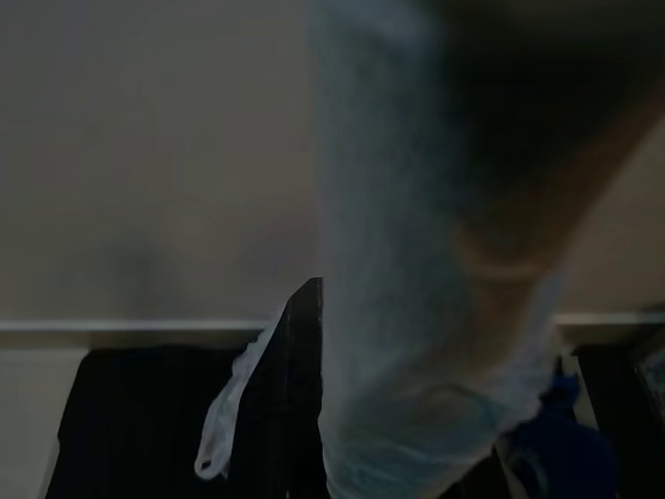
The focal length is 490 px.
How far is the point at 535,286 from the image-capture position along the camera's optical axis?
0.05m

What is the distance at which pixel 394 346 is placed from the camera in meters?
0.05

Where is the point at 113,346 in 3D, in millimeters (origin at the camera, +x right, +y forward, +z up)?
(-387, 851, -171)

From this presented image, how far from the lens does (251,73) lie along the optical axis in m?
0.42

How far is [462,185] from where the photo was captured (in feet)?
0.15

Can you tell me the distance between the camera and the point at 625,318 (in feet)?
2.63

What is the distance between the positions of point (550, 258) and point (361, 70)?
0.03 m

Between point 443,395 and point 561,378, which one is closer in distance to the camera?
point 443,395

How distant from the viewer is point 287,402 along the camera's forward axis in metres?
0.07

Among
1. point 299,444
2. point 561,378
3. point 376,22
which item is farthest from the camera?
point 561,378

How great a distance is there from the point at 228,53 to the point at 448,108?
404 millimetres

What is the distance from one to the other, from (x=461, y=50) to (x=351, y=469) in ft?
0.17

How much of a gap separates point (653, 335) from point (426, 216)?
0.90m

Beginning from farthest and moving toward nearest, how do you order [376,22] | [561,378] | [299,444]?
[561,378], [299,444], [376,22]

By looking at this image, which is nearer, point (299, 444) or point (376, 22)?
point (376, 22)

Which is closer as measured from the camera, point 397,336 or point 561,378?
point 397,336

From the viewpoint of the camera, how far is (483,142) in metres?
0.04

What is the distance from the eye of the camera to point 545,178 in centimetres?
4.6

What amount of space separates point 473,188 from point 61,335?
92.2cm

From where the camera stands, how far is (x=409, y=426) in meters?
0.06

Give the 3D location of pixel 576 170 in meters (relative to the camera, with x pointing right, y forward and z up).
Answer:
(0.023, 0.046, 0.007)

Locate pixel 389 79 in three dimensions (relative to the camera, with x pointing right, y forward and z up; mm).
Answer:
(5, 45, 16)
